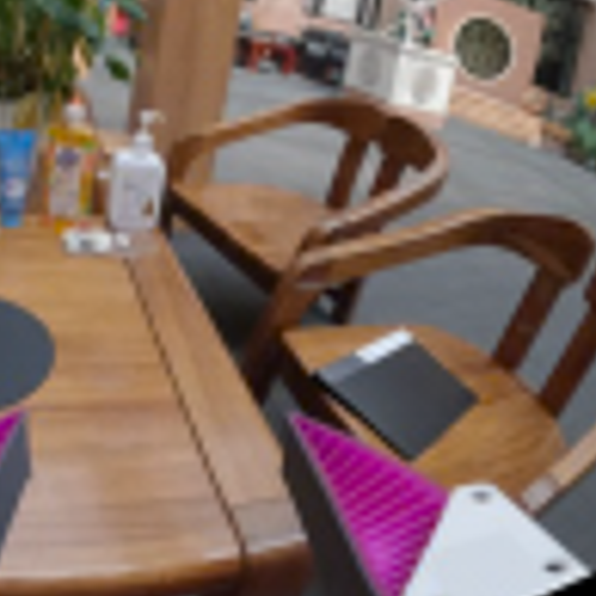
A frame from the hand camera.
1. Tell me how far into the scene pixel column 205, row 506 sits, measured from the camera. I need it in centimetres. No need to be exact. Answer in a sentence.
It's roughly 46 centimetres from the lens.
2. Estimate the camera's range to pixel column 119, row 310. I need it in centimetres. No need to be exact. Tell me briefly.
67 centimetres.
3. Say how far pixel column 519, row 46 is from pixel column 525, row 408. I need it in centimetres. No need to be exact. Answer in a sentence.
I get 817 centimetres.
